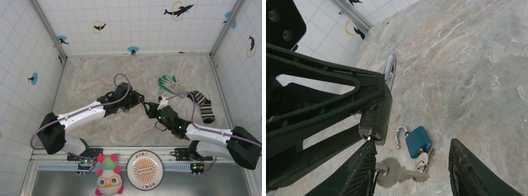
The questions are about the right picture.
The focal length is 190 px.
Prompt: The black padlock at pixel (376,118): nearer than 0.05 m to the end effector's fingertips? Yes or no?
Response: Yes.

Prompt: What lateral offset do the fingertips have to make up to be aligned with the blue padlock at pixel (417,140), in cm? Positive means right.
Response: +1.0

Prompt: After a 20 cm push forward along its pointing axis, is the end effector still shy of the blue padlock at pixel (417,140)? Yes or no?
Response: No.

